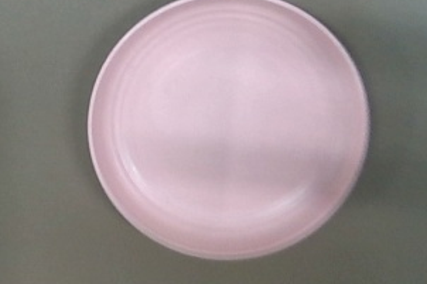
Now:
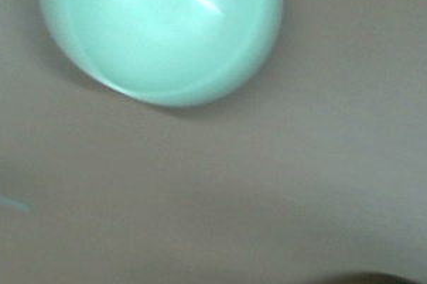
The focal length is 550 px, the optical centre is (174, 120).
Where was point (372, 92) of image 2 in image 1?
out of view
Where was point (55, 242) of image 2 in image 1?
out of view
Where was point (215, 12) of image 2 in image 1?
out of view
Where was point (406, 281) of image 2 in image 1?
out of view
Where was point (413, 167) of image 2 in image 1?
out of view
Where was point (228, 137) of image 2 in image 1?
out of view
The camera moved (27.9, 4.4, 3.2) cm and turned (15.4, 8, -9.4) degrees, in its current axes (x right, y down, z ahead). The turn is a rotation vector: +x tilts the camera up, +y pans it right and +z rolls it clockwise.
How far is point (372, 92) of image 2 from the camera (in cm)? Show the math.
In image 1: out of view, so can't triangulate
Depth by eye: about 39.4 cm
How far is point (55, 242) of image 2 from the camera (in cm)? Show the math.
In image 1: out of view, so can't triangulate
Depth by eye: about 37.9 cm
